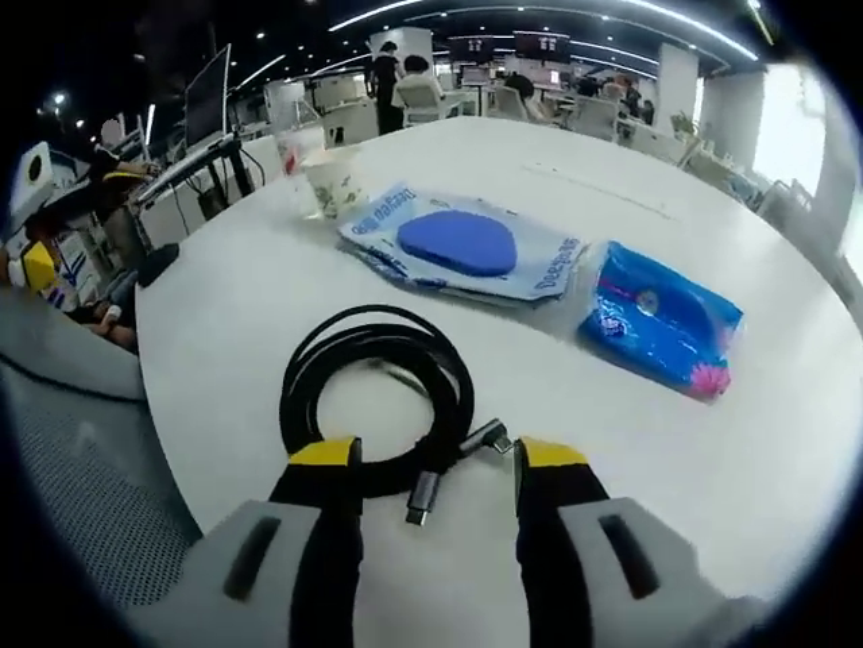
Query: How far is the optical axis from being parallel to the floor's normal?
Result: 42 degrees.
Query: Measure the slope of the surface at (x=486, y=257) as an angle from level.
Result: 4 degrees.
